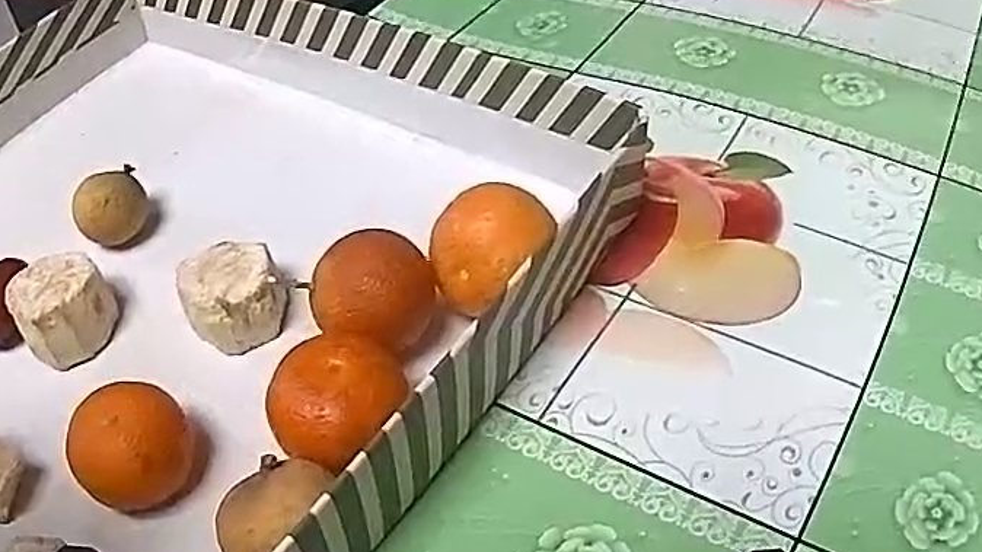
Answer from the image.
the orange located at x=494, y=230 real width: 3.1 cm.
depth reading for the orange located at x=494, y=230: 21.2 cm.
